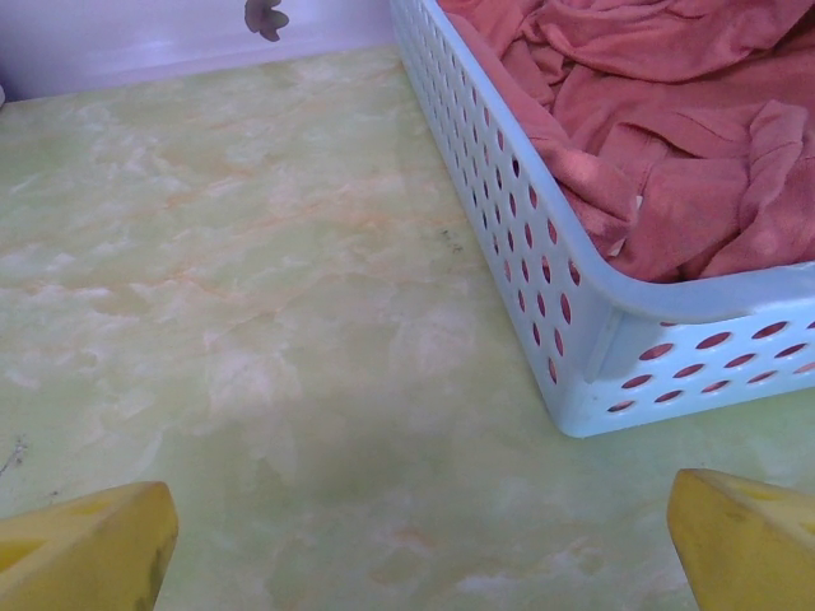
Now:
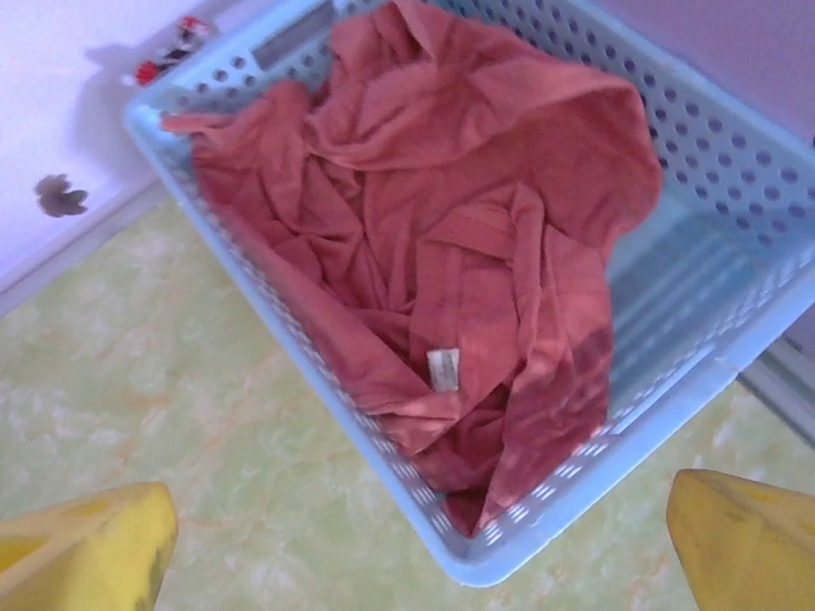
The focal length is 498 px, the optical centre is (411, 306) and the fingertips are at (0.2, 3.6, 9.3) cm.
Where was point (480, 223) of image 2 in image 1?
[704, 129]
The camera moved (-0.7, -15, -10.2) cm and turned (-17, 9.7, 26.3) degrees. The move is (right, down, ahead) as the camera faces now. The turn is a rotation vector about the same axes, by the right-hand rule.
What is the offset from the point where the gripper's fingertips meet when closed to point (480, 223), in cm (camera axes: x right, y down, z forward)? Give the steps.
In image 1: (704, 129)
Lens distortion: small
With the camera's turn undone = (704, 129) rotated by (17, -9.7, -26.3) degrees = (494, -153)
Parallax in y = -153 - 223 = -376 px
Pixels from centre = -153 - 306 = -459 px
Depth = (focal length * move down - pixels from centre * move ahead) / parallax = (498 * (-15) - (-459) * (-10.2)) / (-376) = (-7470 - 4681.8) / (-376) = -12151.8 / (-376) = 32.3 cm
Right of the camera = (x - centre x) * depth / focal length = (480 - 411) * 32.3 / 498 = 4.5 cm
Down from the camera = (y - centre y) * depth / focal length = (223 - 306) * 32.3 / 498 = -5.4 cm
Offset = (right, down, depth) - fingertips = (4.5, -5.4, 32.3) - (0.2, 3.6, 9.3) = (4.3, -9.0, 23.0) cm
Would the fingertips close on that exact spot? no
